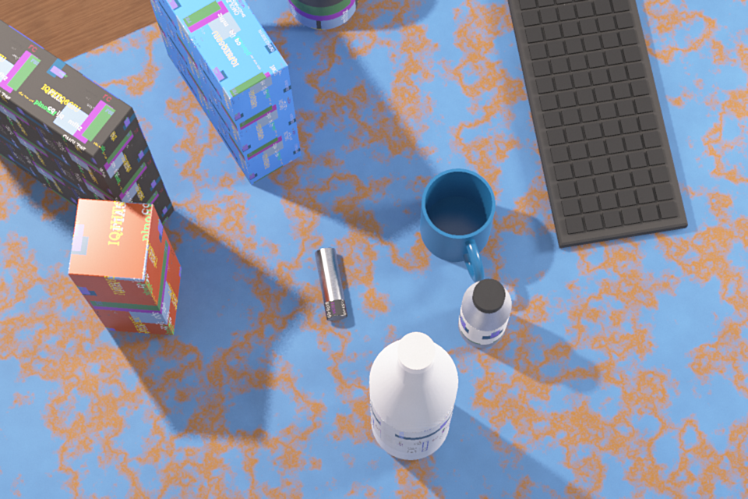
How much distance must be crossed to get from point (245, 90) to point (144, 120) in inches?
10.59

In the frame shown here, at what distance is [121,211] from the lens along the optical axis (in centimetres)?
137.5

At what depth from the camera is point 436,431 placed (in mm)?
1406

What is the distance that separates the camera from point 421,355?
1.238m

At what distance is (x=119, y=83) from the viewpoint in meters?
1.631

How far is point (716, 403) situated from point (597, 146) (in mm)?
282

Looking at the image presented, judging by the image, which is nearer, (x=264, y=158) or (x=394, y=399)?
(x=394, y=399)

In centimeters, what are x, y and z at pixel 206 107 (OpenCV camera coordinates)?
(-16.9, -14.3, 158.6)

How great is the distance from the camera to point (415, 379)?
50.02 inches

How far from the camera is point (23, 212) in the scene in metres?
1.591

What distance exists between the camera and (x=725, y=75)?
1.629 meters

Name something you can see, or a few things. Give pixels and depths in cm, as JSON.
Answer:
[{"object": "keyboard", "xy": [597, 119], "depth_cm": 159.8}, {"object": "battery", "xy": [330, 284], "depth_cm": 154.6}]

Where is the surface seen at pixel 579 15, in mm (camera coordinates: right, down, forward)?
(213, -242, 1631)

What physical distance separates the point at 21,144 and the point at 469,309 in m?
0.447

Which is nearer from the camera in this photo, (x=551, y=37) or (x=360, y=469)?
(x=360, y=469)

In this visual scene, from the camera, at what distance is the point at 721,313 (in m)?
1.556

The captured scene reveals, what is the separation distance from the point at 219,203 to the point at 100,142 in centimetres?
29.0
